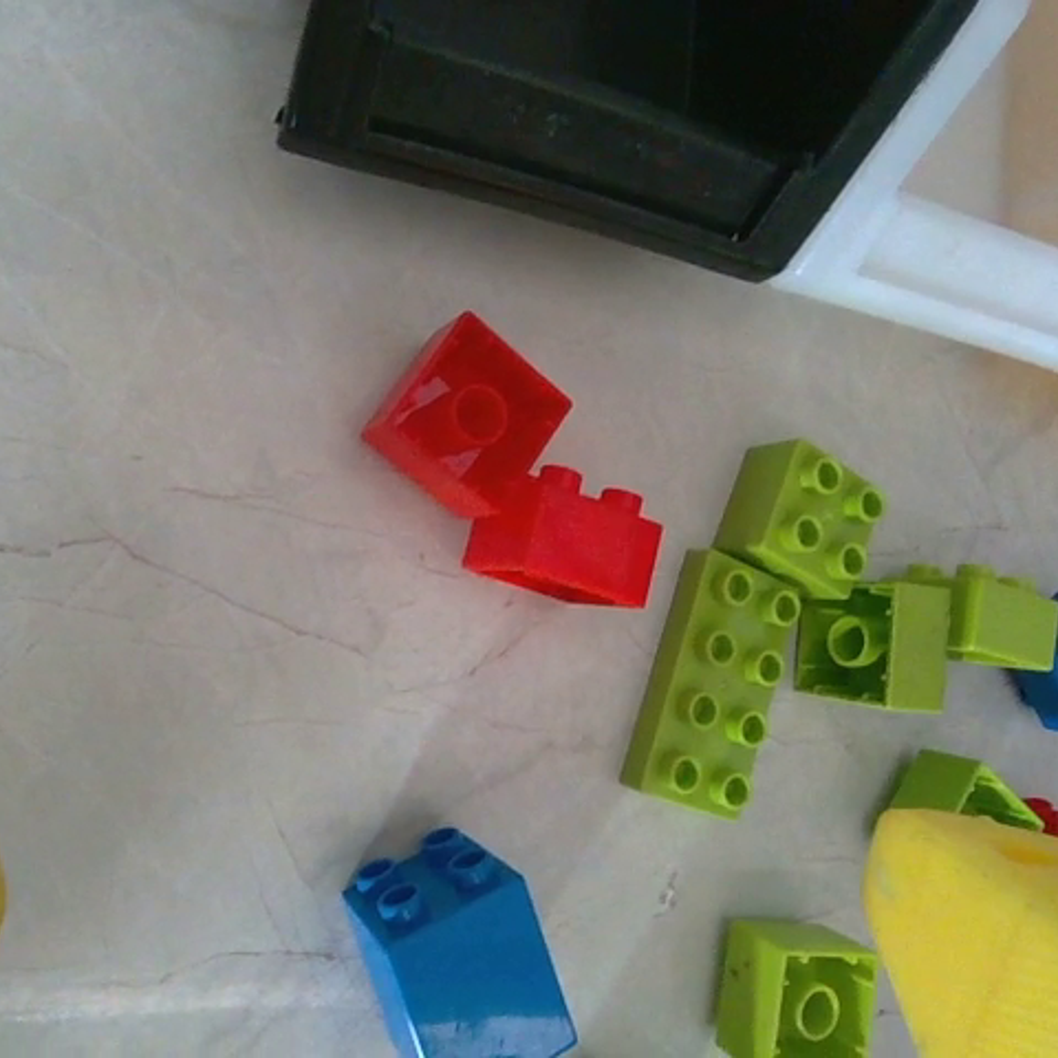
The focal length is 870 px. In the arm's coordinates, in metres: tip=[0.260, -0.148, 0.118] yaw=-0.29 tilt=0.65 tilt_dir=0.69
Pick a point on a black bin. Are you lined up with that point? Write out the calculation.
Black bin: pixel (616, 111)
Where the gripper would land if lowered vertically: (246, 729)
Gap right in the image ≈ 0.065 m
Gap up in the image ≈ 0.126 m
Image right, in the arm's axes = (cos(yaw), sin(yaw)) = (cos(-0.29), sin(-0.29)) = (0.958, -0.286)
Image up, in the arm's axes = (-sin(yaw), cos(yaw)) = (0.286, 0.958)
Move = gap right * image right + gap up * image up = 0.065 * (0.958, -0.286) + 0.126 * (0.286, 0.958) = (0.098, 0.102) m
New position = tip + move = (0.260, -0.148) + (0.098, 0.102) = (0.358, -0.046) m
Length of the move = sqrt(0.098^2 + 0.102^2) = 0.141 m
Lined up (within 0.02 m)? 0.141 >= 0.02, so no
